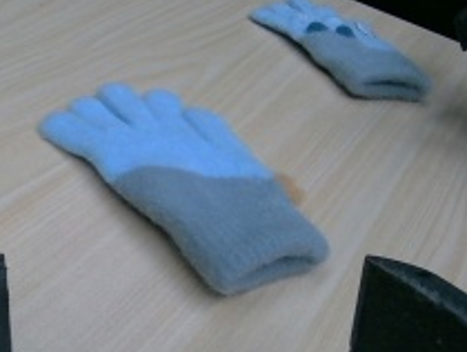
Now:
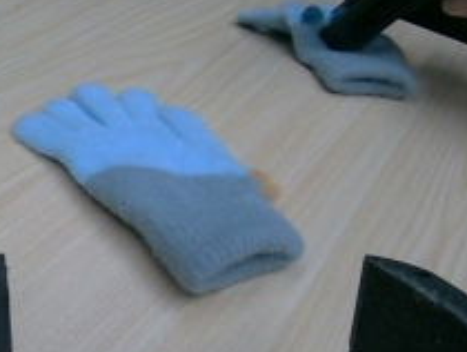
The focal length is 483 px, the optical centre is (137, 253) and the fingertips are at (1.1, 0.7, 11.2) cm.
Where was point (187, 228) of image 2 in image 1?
[216, 229]
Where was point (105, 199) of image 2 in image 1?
[134, 199]
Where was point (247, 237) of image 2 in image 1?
[275, 239]
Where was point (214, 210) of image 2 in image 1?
[242, 212]
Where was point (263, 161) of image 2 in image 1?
[287, 164]
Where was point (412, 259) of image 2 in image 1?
[422, 262]
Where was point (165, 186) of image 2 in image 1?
[193, 187]
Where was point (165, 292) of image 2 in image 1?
[193, 292]
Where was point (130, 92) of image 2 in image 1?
[154, 93]
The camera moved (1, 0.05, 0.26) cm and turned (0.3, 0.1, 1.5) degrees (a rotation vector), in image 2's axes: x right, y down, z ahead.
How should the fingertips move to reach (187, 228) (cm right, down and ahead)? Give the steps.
Same point in image 1: (216, 229)
Lens distortion: small
Corrected for the turn = (216, 229) rotated by (-0.3, -0.1, -1.5) degrees = (214, 229)
Parallax in x = 214 − 187 = 27 px
Pixels from centre = 214 − 137 = 77 px
Depth = (focal length × move right − pixels from centre × move ahead) ÷ parallax = (483 × 1 − 77 × 0.26) ÷ 27 = (483 − 20.02) ÷ 27 = 462.98 ÷ 27 = 17.1 cm
Right of the camera = (x − centre x) × depth ÷ focal length = (187 − 137) × 17.1 ÷ 483 = 1.8 cm
Down from the camera = (y − centre y) × depth ÷ focal length = (228 − 253) × 17.1 ÷ 483 = -0.9 cm
Offset = (right, down, depth) − fingertips = (1.8, -0.9, 17.1) − (1.1, 0.7, 11.2) = (0.7, -1.6, 5.9) cm
Between the fingers? no
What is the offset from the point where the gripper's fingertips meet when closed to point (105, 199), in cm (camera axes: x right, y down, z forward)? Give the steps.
Same point in image 1: (134, 199)
Lens distortion: small
Corrected for the turn = (134, 199) rotated by (-0.3, -0.1, -1.5) degrees = (132, 202)
Parallax in x = 132 − 105 = 27 px
Pixels from centre = 132 − 137 = -5 px
Depth = (focal length × move right − pixels from centre × move ahead) ÷ parallax = (483 × 1 − (-5) × 0.26) ÷ 27 = (483 − (-1.3)) ÷ 27 = 484.3 ÷ 27 = 17.9 cm
Right of the camera = (x − centre x) × depth ÷ focal length = (105 − 137) × 17.9 ÷ 483 = -1.2 cm
Down from the camera = (y − centre y) × depth ÷ focal length = (199 − 253) × 17.9 ÷ 483 = -2.0 cm
Offset = (right, down, depth) − fingertips = (-1.2, -2.0, 17.9) − (1.1, 0.7, 11.2) = (-2.3, -2.7, 6.7) cm
Between the fingers? no
